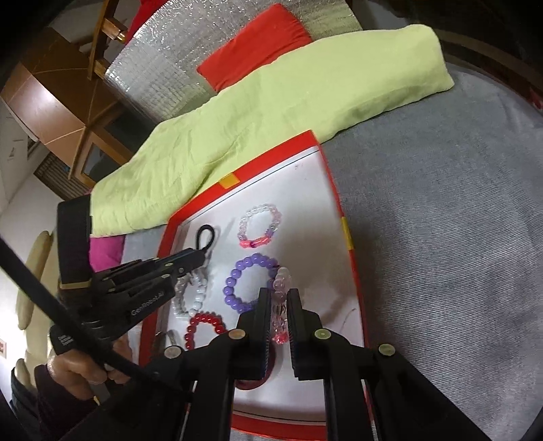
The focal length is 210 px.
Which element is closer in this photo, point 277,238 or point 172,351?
point 172,351

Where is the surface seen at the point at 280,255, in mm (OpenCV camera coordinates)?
(5, 15, 181)

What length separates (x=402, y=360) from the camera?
0.06 meters

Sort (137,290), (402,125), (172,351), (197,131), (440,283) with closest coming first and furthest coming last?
(172,351) → (440,283) → (137,290) → (402,125) → (197,131)

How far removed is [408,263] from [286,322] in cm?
9.2

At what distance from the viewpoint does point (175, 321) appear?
223 mm

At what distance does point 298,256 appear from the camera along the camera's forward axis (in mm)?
171

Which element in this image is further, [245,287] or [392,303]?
[245,287]

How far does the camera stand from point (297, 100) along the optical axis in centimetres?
22.2

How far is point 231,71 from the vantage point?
54.9 cm

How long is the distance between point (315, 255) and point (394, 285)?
0.07 meters

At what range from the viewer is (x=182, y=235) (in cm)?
31.3

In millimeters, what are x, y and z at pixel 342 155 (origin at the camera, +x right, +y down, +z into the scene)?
(74, -92, 209)

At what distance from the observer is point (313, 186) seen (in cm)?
20.0

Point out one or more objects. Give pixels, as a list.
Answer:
- black hair band (205, 234)
- red bead bracelet (203, 326)
- purple bead bracelet (249, 288)
- clear-and-coral bracelet (259, 226)
- pale pink clear-bead bracelet (281, 282)
- red-rimmed white tray (349, 271)

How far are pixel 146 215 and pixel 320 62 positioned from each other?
40.1cm

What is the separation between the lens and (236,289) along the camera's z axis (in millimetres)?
189

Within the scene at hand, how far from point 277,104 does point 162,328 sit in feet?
1.11
